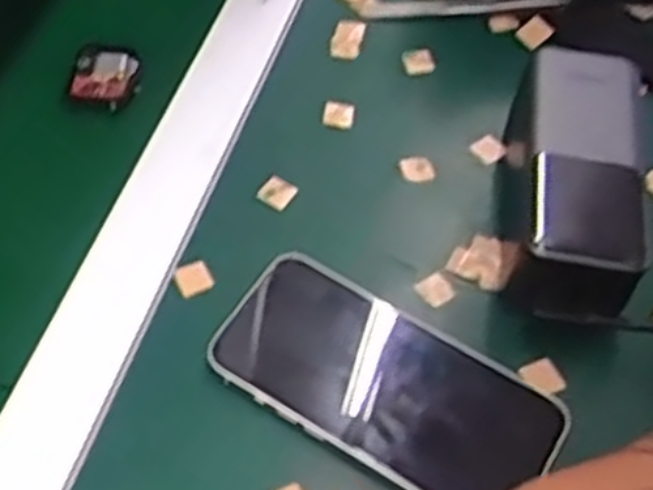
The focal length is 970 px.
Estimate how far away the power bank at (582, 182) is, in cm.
45.9
